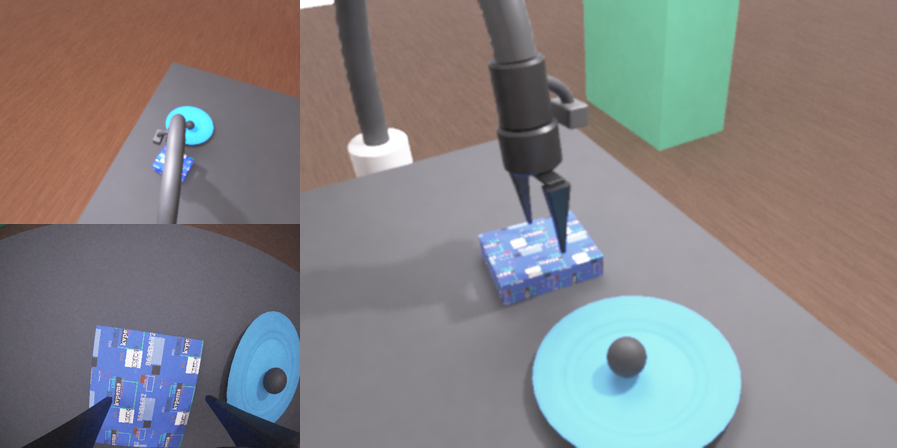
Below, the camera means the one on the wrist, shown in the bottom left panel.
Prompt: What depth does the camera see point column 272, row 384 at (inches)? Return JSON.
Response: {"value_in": 6.2}

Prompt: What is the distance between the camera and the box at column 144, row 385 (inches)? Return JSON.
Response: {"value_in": 5.3}

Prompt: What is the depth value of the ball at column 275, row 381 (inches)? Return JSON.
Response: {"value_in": 6.1}

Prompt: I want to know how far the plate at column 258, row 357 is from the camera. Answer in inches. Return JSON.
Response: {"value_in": 7.2}

